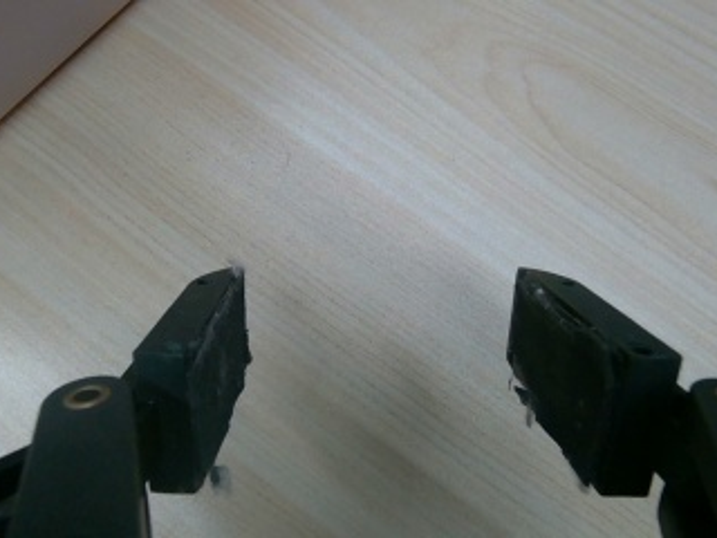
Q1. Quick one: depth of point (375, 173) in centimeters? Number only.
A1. 14.7

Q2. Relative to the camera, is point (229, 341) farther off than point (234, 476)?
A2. No

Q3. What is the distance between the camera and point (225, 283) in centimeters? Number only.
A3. 8.8

